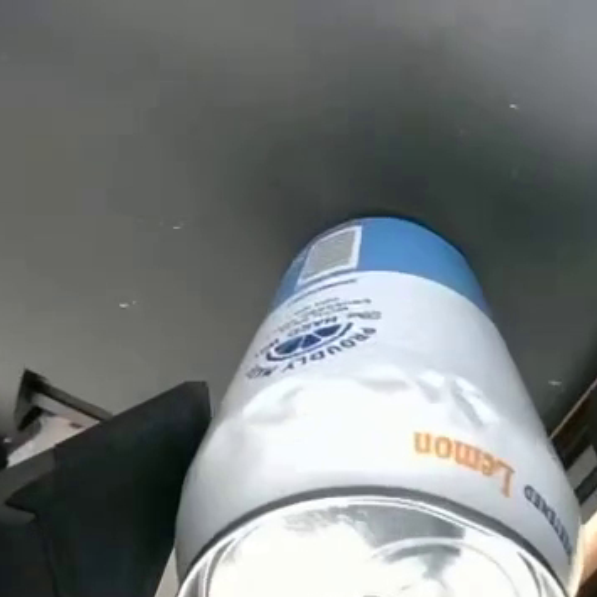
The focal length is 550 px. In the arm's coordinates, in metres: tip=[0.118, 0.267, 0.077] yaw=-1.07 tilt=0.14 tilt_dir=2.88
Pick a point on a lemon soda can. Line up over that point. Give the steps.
Lemon soda can: at (374, 439)
Going straight down, the gripper lands at: (402, 398)
Error right in the picture ≈ -0.004 m
Error up in the picture ≈ 0.016 m, ignoring height (the point only appears below the landing spot because of the viewpoint)
Picture right, in the arm's axes = (cos(yaw), sin(yaw)) = (cos(-1.07), sin(-1.07)) = (0.480, -0.877)
Picture up, in the arm's axes = (-sin(yaw), cos(yaw)) = (0.877, 0.480)
Move = error right · picture right + error up · picture up = -0.004 · (0.480, -0.877) + 0.016 · (0.877, 0.480) = (0.012, 0.011) m
Target = tip + move = (0.118, 0.267) + (0.012, 0.011) = (0.130, 0.278) m
Distance to move = √(0.012² + 0.011²) = 0.016 m
Lined up before the move (within 0.02 m)? 0.016 < 0.02, so yes
